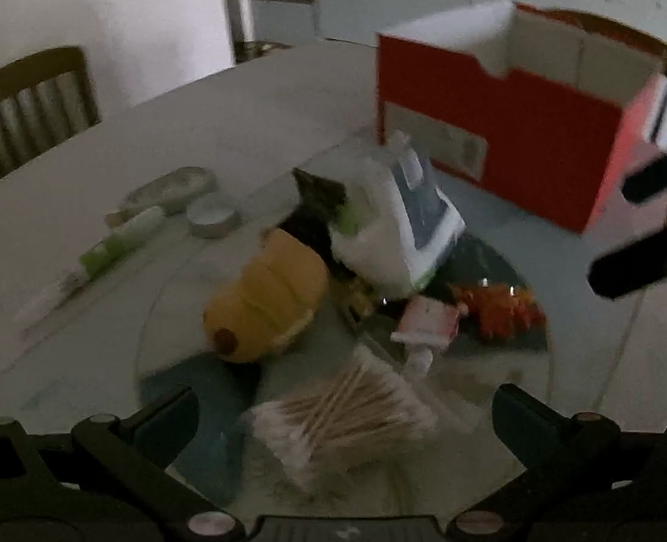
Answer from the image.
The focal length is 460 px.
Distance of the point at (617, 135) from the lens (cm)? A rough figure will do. 25 centimetres
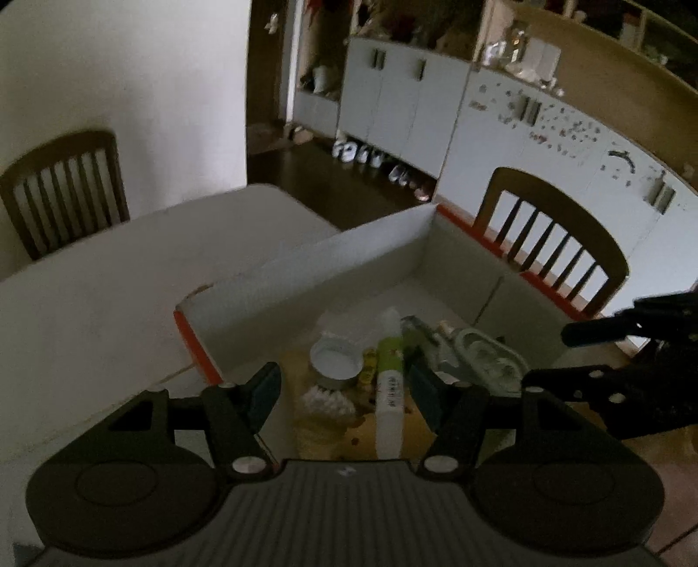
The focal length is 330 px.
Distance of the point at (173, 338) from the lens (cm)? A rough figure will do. 30 centimetres
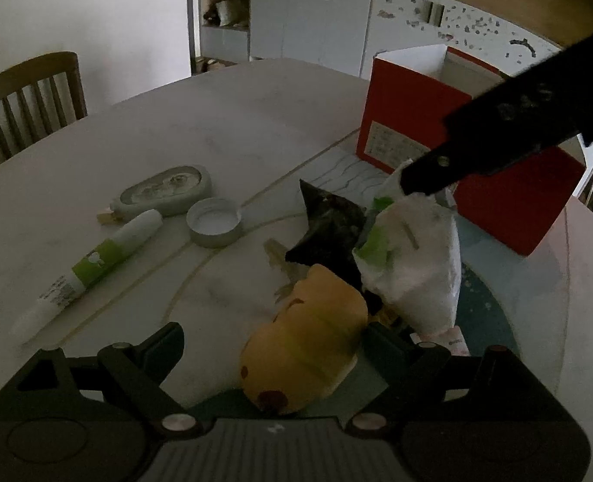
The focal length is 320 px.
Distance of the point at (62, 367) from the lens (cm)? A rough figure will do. 7 centimetres
